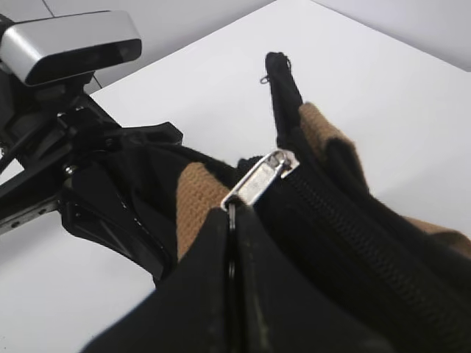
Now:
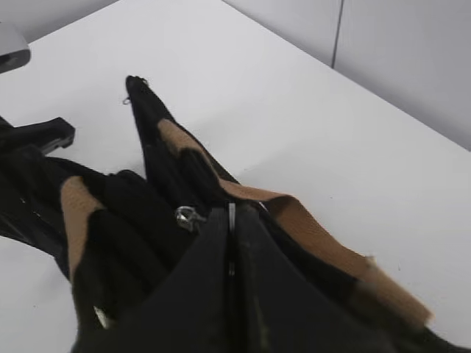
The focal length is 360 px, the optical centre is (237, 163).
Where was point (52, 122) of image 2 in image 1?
[161, 126]
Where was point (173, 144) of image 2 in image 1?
[318, 131]
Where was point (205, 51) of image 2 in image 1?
[322, 59]
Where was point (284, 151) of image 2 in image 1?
[428, 169]
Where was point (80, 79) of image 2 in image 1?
[191, 93]
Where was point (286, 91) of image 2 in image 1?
[427, 98]
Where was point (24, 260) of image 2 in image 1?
[125, 275]
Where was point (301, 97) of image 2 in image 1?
[448, 104]
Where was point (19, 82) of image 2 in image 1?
[136, 98]
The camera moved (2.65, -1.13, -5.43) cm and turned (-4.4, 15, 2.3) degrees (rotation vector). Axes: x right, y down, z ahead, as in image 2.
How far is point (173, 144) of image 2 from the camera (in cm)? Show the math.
In image 1: (318, 131)
Lens distortion: small
Without the rotation = (318, 131) rotated by (4.4, -15, -2.3) degrees = (221, 103)
Shift in x = 221 - 173 = 48 px
Pixels from centre = 221 - 237 = -16 px
Depth = (focal length * move right - pixels from centre * move ahead) / shift = (360 * 2.65 - (-16) * (-5.43)) / 48 = (954 - 86.88) / 48 = 867.12 / 48 = 18.1 cm
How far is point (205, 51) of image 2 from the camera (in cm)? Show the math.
In image 1: (322, 59)
Lens distortion: small
Without the rotation = (322, 59) rotated by (4.4, -15, -2.3) degrees = (222, 30)
Shift in y = 30 - 51 = -21 px
Pixels from centre = 30 - 163 = -133 px
Depth = (focal length * move down - pixels from centre * move ahead) / shift = (360 * (-1.13) - (-133) * (-5.43)) / (-21) = (-406.8 - 722.19) / (-21) = -1128.99 / (-21) = 53.8 cm
